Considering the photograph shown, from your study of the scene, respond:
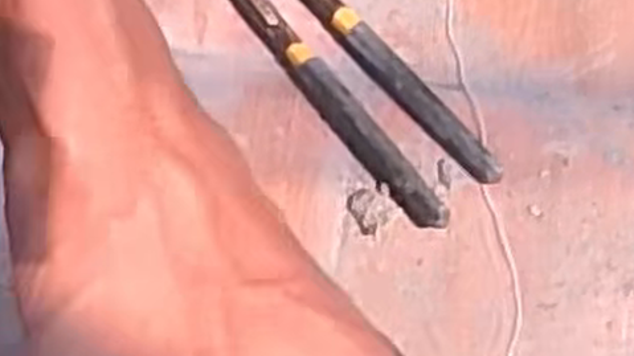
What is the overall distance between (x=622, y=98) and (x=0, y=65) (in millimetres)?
404

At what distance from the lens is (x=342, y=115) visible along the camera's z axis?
0.55 metres

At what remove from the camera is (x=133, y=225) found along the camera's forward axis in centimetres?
21.3

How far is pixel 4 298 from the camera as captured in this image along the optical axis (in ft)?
1.79

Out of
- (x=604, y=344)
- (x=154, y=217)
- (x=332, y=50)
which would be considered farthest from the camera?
(x=332, y=50)

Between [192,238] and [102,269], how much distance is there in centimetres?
1.9

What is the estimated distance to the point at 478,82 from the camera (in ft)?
1.85

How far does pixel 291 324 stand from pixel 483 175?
33.0 centimetres

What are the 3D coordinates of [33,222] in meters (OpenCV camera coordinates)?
(-0.057, 0.009, 0.218)

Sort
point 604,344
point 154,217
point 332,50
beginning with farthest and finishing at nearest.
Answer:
point 332,50 → point 604,344 → point 154,217

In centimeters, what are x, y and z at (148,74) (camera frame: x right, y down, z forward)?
(-3.5, -2.1, 22.1)

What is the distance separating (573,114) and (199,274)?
14.86 inches

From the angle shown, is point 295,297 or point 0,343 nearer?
point 295,297

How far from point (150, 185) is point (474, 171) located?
0.34 meters

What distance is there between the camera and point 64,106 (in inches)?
8.42

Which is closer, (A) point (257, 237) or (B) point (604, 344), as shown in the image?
(A) point (257, 237)

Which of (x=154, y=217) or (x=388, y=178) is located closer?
(x=154, y=217)

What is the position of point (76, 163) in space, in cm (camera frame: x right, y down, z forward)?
(-4.8, -0.3, 21.4)

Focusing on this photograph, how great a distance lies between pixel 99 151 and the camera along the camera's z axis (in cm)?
21.5

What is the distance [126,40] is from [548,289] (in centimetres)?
36.2

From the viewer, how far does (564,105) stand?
55.7cm

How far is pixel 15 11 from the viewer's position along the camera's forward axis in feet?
0.71

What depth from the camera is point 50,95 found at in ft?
0.70
